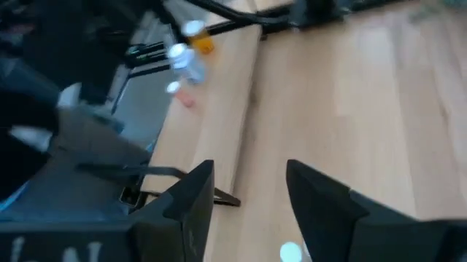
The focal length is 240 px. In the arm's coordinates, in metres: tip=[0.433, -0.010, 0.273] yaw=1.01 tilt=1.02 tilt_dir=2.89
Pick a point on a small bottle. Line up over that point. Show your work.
Small bottle: pixel (187, 64)
Spot straight below the gripper: (333, 244)
Error right in the picture ≈ -0.202 m
Error up in the picture ≈ 0.346 m
Picture right, in the arm's axes = (cos(yaw), sin(yaw)) = (cos(1.01), sin(1.01)) = (0.532, 0.847)
Picture up, in the arm's axes = (-sin(yaw), cos(yaw)) = (-0.847, 0.532)
Move = error right × picture right + error up × picture up = -0.202 × (0.532, 0.847) + 0.346 × (-0.847, 0.532) = (-0.401, 0.013) m
New position = tip + move = (0.433, -0.010) + (-0.401, 0.013) = (0.032, 0.003) m
Length of the move = √((-0.401)² + 0.013²) = 0.401 m
Already lined up (within 0.02 m)? 0.401 ≥ 0.02, so no
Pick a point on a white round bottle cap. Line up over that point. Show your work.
White round bottle cap: pixel (290, 251)
Spot straight below the gripper: (333, 244)
Error right in the picture ≈ -0.045 m
Error up in the picture ≈ -0.012 m
Picture right, in the arm's axes = (cos(yaw), sin(yaw)) = (cos(1.01), sin(1.01)) = (0.532, 0.847)
Picture up, in the arm's axes = (-sin(yaw), cos(yaw)) = (-0.847, 0.532)
Move = error right × picture right + error up × picture up = -0.045 × (0.532, 0.847) + (-0.012) × (-0.847, 0.532) = (-0.014, -0.044) m
New position = tip + move = (0.433, -0.010) + (-0.014, -0.044) = (0.419, -0.054) m
Length of the move = √((-0.014)² + (-0.044)²) = 0.046 m
Already lined up (within 0.02 m)? 0.046 ≥ 0.02, so no
